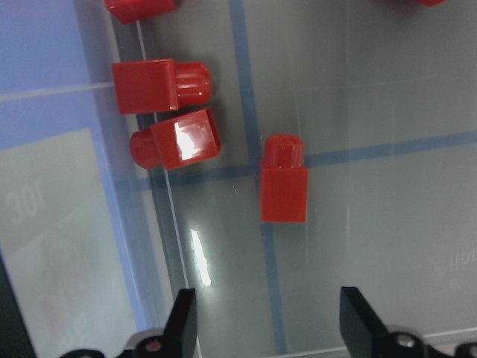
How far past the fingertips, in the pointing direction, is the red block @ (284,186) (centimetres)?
Approximately 7.3 cm.
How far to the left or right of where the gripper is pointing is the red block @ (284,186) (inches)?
Right by 0.6 in.
